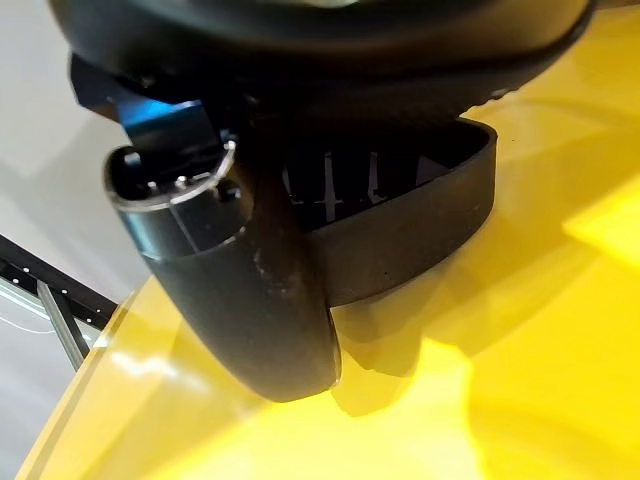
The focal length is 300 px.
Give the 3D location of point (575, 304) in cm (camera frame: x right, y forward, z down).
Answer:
(8.1, 9.4, 1.8)

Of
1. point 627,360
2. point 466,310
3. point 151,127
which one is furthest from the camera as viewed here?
point 466,310

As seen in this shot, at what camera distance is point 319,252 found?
82mm

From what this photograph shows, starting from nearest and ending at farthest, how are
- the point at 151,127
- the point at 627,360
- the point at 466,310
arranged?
the point at 151,127, the point at 627,360, the point at 466,310

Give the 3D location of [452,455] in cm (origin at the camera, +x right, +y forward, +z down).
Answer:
(3.9, 8.6, 6.0)

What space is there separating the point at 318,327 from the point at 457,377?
0.058m

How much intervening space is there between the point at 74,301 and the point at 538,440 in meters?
0.663

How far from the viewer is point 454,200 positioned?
0.315 ft

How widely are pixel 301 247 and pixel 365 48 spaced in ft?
0.135

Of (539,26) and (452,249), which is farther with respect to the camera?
(452,249)

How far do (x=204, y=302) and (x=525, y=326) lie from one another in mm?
100

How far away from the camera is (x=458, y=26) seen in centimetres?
5.4

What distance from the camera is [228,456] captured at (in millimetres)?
137

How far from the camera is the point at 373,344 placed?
0.128m

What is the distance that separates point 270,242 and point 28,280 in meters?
0.654

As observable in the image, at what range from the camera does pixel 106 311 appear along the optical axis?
559mm

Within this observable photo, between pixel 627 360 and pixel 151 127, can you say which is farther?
pixel 627 360

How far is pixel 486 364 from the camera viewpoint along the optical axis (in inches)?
3.83

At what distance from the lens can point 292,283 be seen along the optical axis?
0.067 meters

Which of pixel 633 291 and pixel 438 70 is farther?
pixel 633 291

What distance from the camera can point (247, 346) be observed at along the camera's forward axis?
69 millimetres

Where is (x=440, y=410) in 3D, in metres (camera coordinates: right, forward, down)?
(0.039, 0.096, 0.053)
